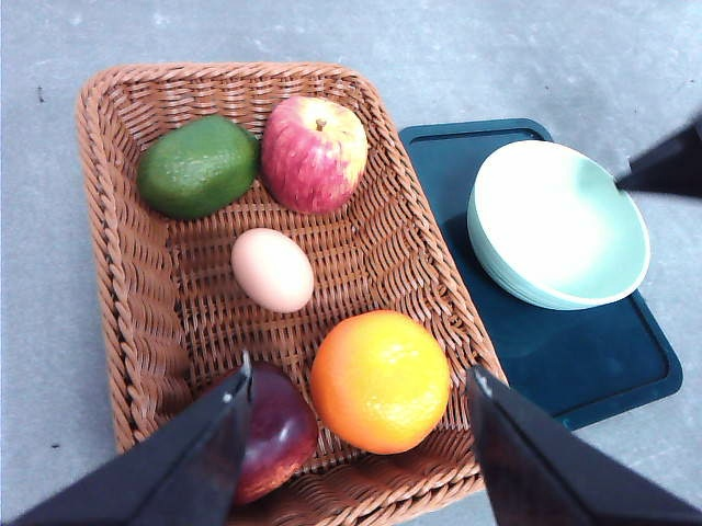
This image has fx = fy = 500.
In this shot, the vertical image direction of the orange @ [381, 382] with respect to the red apple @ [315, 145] is down.
Toward the egg, the red apple must move in the image in this vertical direction: down.
The basket @ [179, 318], compared to the orange @ [381, 382], appears on the left side in the image.
The horizontal direction the orange @ [381, 382] must move in the image to reach the green bumpy fruit @ [201, 167] is left.
The side of the image the basket @ [179, 318] must move toward to reach the red apple is the right.
Looking at the image, the green bumpy fruit @ [201, 167] is positioned relative to the basket @ [179, 318] in this vertical direction: up.
direction to move the orange @ [381, 382] to reach the egg, left or right: left
